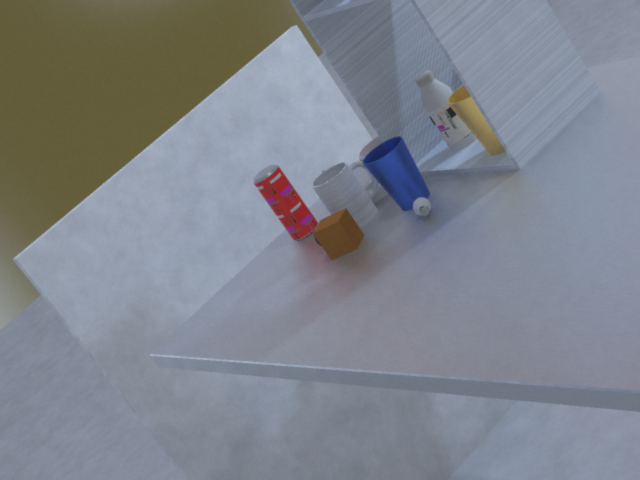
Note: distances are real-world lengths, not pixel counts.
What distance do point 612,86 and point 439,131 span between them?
299mm

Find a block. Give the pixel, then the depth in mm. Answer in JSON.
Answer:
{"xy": [338, 234], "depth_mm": 2164}

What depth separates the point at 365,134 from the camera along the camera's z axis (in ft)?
9.451

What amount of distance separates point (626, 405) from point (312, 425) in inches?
57.57

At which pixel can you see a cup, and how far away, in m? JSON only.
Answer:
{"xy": [396, 172], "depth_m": 2.143}

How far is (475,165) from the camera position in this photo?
2.144 metres

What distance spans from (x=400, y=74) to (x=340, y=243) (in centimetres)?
33.5

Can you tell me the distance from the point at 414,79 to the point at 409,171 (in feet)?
0.785

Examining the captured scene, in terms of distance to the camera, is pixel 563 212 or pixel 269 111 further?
pixel 269 111

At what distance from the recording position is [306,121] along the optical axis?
280.6cm

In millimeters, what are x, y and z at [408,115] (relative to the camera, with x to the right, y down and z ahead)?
(151, -212, 2317)

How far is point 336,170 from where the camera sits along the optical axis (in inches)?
89.54

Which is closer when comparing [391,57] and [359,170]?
[391,57]

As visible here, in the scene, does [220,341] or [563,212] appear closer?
[563,212]

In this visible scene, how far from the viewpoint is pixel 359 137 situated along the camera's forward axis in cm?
287.2

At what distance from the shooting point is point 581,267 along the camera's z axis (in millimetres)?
1645

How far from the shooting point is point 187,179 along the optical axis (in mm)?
2658

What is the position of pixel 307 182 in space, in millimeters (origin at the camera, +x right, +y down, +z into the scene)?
(-26, -118, 2801)

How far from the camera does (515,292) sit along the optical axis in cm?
169.5
